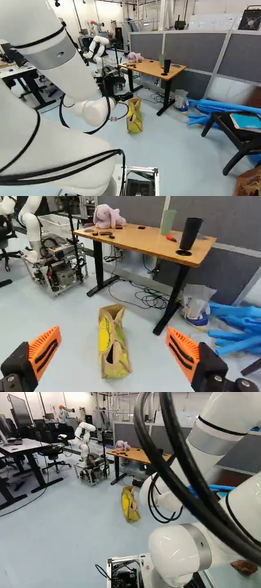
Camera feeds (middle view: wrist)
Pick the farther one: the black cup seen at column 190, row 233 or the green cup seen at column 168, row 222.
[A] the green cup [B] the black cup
A
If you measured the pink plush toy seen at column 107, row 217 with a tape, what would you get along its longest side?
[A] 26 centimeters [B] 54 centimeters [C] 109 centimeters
A
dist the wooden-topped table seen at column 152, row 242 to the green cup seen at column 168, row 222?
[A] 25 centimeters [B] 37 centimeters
A
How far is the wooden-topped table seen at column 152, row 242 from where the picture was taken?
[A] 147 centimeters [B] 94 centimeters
B
